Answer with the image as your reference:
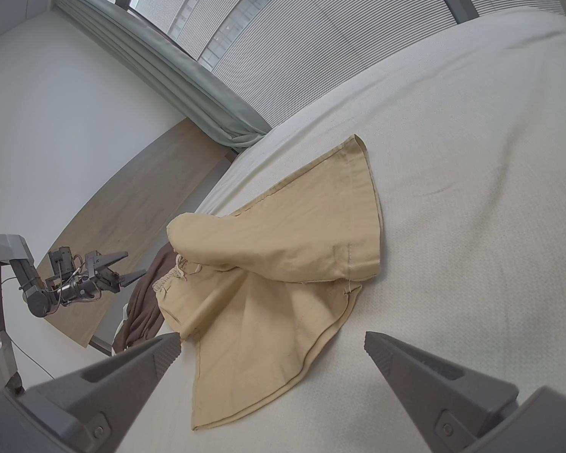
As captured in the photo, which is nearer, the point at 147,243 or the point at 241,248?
the point at 241,248

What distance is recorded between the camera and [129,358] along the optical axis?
52mm

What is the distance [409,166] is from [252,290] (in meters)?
0.206

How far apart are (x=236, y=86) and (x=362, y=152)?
1.254 meters

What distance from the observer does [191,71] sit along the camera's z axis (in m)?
0.955

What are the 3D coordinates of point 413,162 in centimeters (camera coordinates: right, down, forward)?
(13.2, -6.5, 17.4)

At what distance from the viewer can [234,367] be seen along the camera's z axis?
0.157 metres

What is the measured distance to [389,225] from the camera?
15.1 centimetres

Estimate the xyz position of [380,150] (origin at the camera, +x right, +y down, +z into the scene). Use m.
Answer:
(0.124, -0.097, 0.229)

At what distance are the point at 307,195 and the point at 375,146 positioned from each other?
0.114 meters

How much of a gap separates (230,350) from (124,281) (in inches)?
14.17

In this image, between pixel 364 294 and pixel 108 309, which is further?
pixel 108 309

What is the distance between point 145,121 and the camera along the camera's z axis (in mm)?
1022

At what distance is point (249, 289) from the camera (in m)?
0.201

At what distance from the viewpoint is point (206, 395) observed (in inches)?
5.96

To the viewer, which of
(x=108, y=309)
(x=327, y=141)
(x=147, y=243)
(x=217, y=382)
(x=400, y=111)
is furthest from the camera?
(x=147, y=243)

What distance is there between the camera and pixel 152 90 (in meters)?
1.089

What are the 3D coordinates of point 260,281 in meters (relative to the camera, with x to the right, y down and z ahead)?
(-0.024, 0.058, 0.201)

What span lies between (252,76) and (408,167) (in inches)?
49.79

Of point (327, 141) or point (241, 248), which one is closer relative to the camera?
point (241, 248)

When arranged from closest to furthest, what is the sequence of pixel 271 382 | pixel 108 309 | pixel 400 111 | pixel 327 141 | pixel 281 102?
pixel 271 382 < pixel 400 111 < pixel 327 141 < pixel 108 309 < pixel 281 102

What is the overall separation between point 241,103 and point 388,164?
1230 mm

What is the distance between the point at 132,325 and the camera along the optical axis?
0.394 meters
